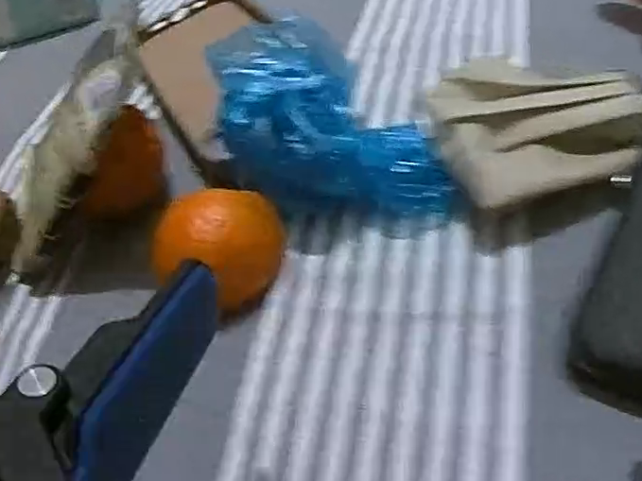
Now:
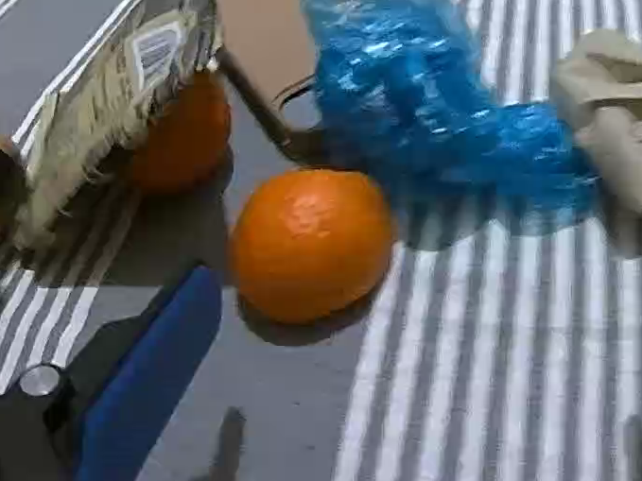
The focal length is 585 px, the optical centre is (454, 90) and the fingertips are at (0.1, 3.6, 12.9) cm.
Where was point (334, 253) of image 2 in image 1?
[228, 257]
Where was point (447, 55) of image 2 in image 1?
[320, 89]
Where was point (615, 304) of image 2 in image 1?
[474, 294]
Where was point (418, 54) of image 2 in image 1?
[294, 90]
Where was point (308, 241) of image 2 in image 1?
[206, 248]
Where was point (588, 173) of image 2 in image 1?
[448, 181]
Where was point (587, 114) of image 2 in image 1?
[447, 131]
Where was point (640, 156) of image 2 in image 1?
[490, 164]
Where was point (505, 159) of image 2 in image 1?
[366, 173]
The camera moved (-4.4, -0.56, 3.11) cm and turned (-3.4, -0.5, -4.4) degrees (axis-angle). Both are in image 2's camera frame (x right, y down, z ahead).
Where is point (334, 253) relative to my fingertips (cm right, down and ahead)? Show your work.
Match in image 1: (228, 257)
Lens distortion: too large to triangulate
Depth by eye ≈ 14.2 cm
Right of the camera ≈ -3.0 cm
Down from the camera ≈ 4.2 cm
Offset = (right, down, depth) − fingertips = (-3.0, 4.2, 14.2) − (0.1, 3.6, 12.9) = (-3.1, 0.6, 1.3) cm
Between the fingers? maybe
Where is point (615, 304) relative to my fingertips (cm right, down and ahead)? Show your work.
Match in image 1: (474, 294)
Lens distortion: too large to triangulate
Depth by eye ≈ 15.6 cm
Right of the camera ≈ 4.7 cm
Down from the camera ≈ 6.2 cm
Offset = (right, down, depth) − fingertips = (4.7, 6.2, 15.6) − (0.1, 3.6, 12.9) = (4.6, 2.6, 2.7) cm
Between the fingers? no
